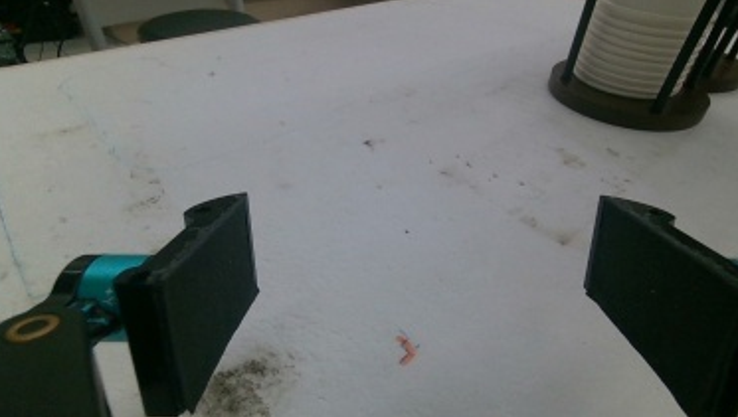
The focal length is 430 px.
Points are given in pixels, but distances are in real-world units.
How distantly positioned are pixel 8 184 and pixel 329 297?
0.175m

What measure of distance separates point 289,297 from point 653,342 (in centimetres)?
11.7

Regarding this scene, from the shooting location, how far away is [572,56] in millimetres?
301

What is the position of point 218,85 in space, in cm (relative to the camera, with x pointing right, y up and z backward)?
(-10.8, 8.9, -31.4)

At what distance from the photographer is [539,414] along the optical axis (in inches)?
4.98

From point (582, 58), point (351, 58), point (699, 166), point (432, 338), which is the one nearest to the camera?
point (432, 338)

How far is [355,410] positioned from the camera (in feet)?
0.416

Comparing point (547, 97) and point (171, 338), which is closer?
point (171, 338)

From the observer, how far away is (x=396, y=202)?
0.684ft

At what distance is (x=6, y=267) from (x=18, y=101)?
6.76 inches

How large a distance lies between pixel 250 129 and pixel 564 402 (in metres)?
0.217

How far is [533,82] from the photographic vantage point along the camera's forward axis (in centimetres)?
33.7

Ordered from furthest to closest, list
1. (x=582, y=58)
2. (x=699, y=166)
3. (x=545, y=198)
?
(x=582, y=58) → (x=699, y=166) → (x=545, y=198)

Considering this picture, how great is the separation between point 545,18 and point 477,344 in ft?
1.552

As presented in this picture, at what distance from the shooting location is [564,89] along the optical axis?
300mm

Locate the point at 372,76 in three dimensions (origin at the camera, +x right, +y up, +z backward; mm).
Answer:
(3, 103, -336)

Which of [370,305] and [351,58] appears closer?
[370,305]

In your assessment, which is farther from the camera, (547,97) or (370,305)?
(547,97)

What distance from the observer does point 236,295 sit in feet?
0.312

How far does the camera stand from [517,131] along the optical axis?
0.885ft

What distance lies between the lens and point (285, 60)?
0.358 meters

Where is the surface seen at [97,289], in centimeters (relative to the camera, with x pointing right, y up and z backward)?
(-4.8, -1.5, -7.8)

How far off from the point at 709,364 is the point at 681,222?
6.65 inches
